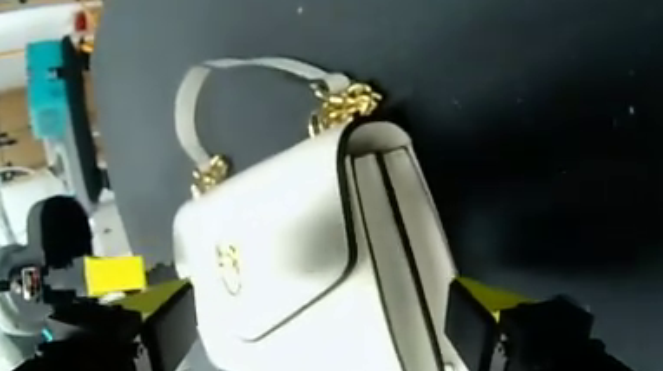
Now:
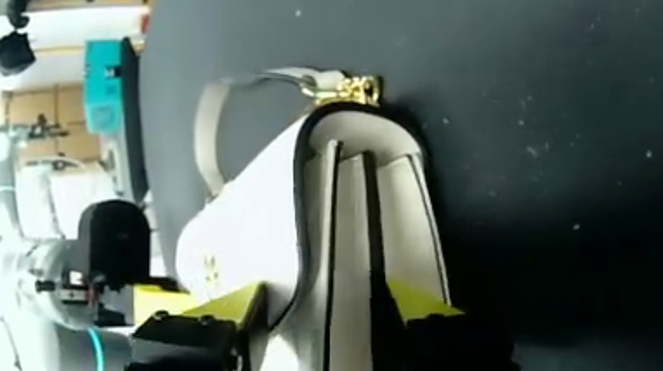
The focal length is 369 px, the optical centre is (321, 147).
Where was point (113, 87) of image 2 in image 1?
[57, 89]
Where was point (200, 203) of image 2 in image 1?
[181, 187]
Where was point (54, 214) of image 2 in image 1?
[9, 227]
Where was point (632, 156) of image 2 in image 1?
[597, 123]
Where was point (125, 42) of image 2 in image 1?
[66, 41]
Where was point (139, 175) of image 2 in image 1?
[92, 175]
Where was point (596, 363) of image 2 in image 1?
[586, 277]
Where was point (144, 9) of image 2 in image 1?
[78, 6]
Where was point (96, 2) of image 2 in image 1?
[29, 3]
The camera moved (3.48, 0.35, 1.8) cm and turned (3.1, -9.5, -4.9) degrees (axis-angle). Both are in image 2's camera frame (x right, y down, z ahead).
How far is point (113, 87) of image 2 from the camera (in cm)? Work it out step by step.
Match in image 1: (57, 89)
Lens distortion: too large to triangulate
Depth by eye ≈ 130.9 cm
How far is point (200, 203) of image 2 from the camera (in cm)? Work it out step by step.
Match in image 1: (181, 187)
Lens distortion: too large to triangulate
Depth by eye ≈ 36.9 cm
